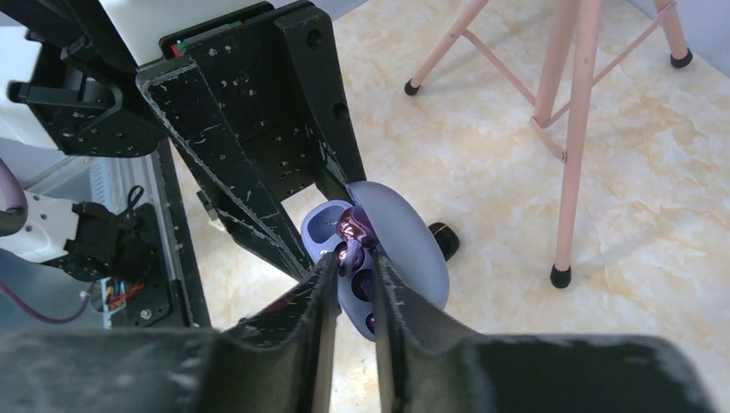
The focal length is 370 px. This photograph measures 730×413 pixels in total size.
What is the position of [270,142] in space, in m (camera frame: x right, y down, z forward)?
(-0.048, -0.034, 0.188)

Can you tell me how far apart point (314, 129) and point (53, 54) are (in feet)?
0.614

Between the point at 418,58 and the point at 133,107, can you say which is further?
the point at 418,58

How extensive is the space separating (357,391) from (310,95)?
36.3cm

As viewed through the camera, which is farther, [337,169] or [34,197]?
[34,197]

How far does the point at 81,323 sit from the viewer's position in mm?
565

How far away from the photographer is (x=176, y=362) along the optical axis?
3.2 centimetres

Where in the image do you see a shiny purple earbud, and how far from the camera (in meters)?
(353, 231), 0.142 meters

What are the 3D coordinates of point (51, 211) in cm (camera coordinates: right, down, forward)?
(-35.3, 0.2, 41.3)

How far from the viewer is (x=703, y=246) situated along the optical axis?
373 mm

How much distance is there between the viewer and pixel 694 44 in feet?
1.447

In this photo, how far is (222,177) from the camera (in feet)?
0.495

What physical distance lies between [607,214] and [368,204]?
382 mm

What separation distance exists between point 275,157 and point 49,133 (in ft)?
0.523

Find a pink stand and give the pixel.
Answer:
[569, 129]

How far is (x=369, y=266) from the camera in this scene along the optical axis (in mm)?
147

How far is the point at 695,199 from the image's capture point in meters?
0.390

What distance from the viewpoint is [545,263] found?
410mm

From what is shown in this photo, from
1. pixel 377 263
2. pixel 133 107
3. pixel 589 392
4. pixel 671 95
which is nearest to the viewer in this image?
pixel 589 392
